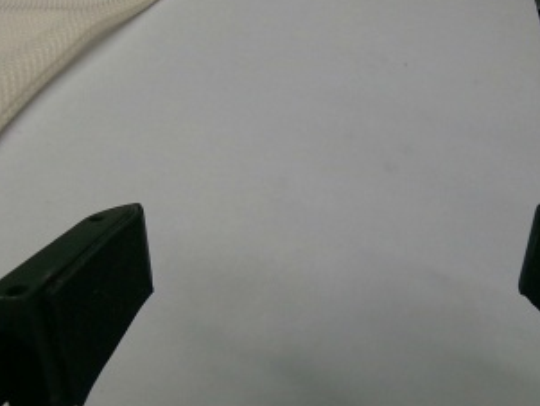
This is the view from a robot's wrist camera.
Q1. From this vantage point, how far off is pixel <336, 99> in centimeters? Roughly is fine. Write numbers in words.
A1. twenty-five centimetres

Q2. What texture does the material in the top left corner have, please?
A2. A fine woven or knitted texture

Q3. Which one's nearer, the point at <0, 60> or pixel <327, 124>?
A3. pixel <327, 124>

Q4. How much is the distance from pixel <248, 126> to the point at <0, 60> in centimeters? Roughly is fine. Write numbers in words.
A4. eighteen centimetres

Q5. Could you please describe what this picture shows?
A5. A mostly bare, pale grey-white surface is seen between two black gripper fingers, with a piece of cream textured fabric in the upper left corner.

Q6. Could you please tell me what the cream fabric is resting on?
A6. The cream fabric appears to be resting on the pale, smooth surface.

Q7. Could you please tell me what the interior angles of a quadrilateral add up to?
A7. The interior angles of a quadrilateral add up to 360 degrees.

